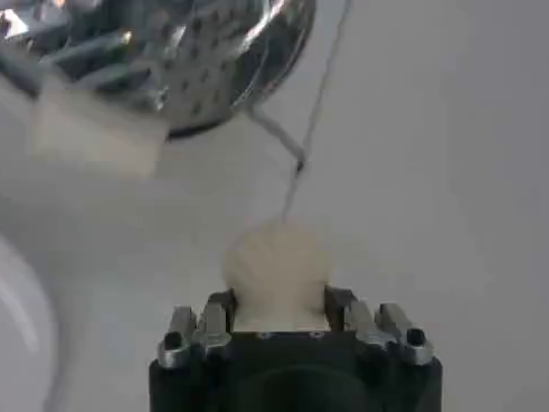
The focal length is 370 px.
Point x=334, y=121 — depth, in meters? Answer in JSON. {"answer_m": 0.581}
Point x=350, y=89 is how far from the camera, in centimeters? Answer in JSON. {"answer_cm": 58.8}
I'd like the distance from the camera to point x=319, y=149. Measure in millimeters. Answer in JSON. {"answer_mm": 572}
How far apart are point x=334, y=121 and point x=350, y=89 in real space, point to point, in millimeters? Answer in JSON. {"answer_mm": 60}
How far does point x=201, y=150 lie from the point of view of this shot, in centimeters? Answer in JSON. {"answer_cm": 48.8}
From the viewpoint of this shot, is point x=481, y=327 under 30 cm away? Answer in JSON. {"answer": false}
